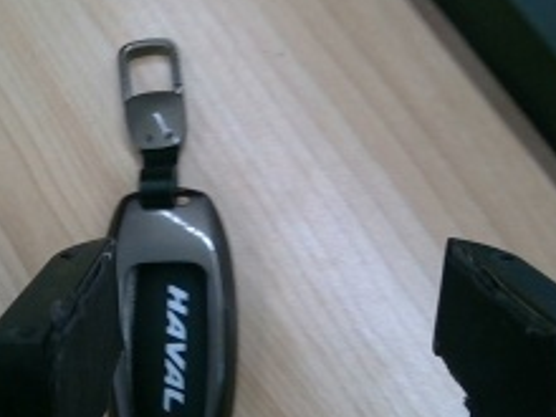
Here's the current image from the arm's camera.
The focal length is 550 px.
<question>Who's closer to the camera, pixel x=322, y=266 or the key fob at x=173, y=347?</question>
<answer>the key fob at x=173, y=347</answer>
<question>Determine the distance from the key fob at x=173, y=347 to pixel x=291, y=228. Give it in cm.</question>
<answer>5.8 centimetres</answer>
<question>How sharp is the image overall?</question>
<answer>Slightly blurry and soft</answer>
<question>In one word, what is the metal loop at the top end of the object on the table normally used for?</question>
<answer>Attaching</answer>
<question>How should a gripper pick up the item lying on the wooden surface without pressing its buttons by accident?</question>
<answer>Grip it gently by its side edges and avoid squeezing the front and back faces.</answer>
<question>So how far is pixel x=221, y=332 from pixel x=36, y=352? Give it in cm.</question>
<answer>10.0 centimetres</answer>
